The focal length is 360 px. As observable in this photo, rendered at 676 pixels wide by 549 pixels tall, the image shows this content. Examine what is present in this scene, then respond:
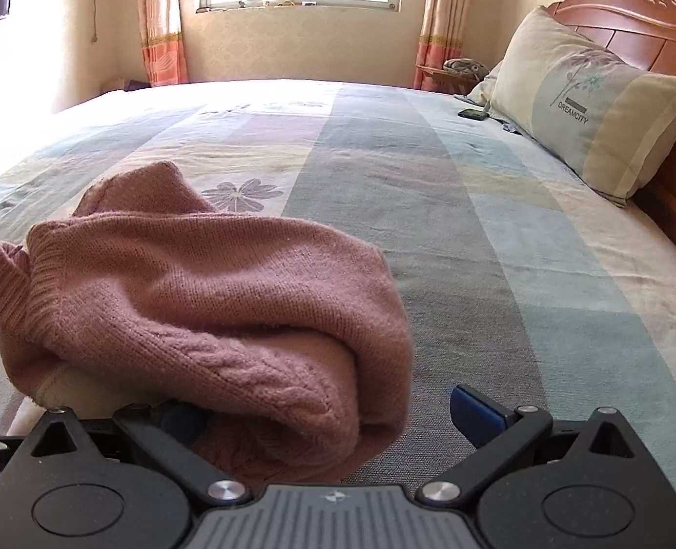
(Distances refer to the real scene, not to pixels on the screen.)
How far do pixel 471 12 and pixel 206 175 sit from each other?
2.366 metres

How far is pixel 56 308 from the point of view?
107 millimetres

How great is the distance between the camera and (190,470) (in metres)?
0.059

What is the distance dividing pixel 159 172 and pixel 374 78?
2485mm

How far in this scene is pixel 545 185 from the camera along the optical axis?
0.572m

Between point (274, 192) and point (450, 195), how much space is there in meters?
0.240

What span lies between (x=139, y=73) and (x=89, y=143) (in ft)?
6.975

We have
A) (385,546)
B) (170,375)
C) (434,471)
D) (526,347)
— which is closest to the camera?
(385,546)

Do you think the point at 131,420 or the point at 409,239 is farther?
the point at 409,239

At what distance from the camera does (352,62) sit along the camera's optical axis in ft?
7.186

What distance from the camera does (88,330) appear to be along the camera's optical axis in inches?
4.02

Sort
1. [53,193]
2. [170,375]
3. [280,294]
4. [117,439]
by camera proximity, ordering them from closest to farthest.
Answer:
[117,439]
[170,375]
[280,294]
[53,193]

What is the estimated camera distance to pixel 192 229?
14.5cm

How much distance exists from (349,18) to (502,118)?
1.647m

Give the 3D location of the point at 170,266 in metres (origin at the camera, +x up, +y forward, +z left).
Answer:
(0.004, 0.137, 0.068)

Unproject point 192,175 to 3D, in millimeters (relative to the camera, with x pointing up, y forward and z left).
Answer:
(151, 502, 216)

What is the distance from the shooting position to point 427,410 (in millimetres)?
224

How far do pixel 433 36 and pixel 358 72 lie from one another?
58.2cm

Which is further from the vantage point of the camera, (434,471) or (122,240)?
(434,471)

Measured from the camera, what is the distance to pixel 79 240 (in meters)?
0.119

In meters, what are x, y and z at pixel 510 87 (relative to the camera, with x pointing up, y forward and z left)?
(0.554, 0.875, -0.499)

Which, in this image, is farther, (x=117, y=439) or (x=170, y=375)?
(x=170, y=375)

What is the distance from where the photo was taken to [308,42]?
212.9 centimetres
